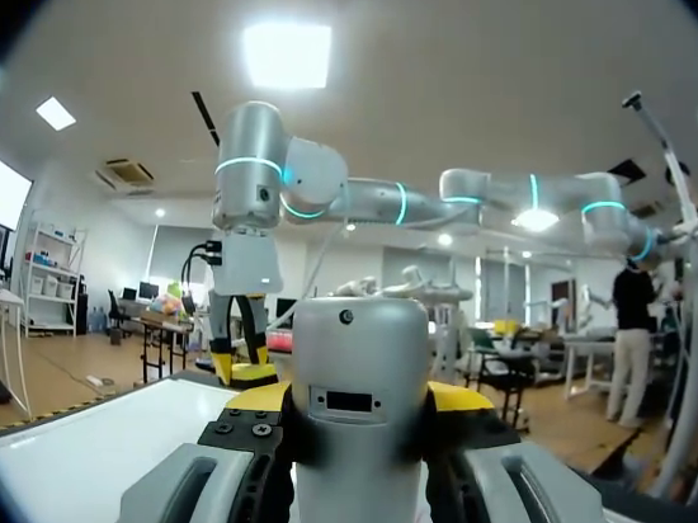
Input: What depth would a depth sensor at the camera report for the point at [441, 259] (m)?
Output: ~5.06 metres.
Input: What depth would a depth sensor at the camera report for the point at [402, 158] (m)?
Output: ~2.76 metres.
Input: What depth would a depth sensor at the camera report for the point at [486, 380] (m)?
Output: ~2.12 metres.
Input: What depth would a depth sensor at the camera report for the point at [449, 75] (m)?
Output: ~1.55 metres.
